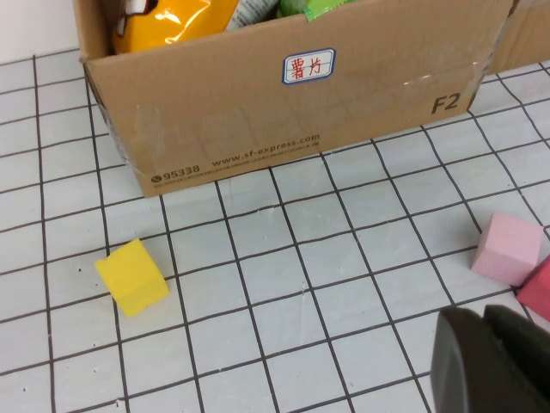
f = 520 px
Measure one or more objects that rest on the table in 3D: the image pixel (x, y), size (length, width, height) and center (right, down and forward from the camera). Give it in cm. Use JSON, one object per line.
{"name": "yellow cube", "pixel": [130, 274], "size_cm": [3.8, 3.6, 3.7], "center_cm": [-10.5, 5.6, 38.7]}
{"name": "pink cube", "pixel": [508, 250], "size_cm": [4.0, 3.8, 3.5], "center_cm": [17.3, 3.4, 39.6]}

